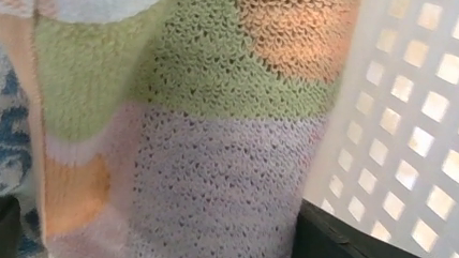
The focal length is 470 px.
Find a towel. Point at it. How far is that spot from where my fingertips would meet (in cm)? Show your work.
Where the fingertips would meet: pixel (151, 203), depth ≈ 14.9 cm
Towel: pixel (177, 63), depth ≈ 9.9 cm
Ahead = object depth − fingertip depth = 9.9 − 14.9 = -5.0 cm
Right of the fingertips ≈ 0.7 cm
Down from the fingertips ≈ -3.7 cm
Straight-line distance = √(ahead² + right² + down²) = √((-5.0)² + 0.7² + (-3.7)²) = 6.3 cm
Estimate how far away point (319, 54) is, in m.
0.10
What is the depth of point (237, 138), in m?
0.10
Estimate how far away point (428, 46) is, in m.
0.16
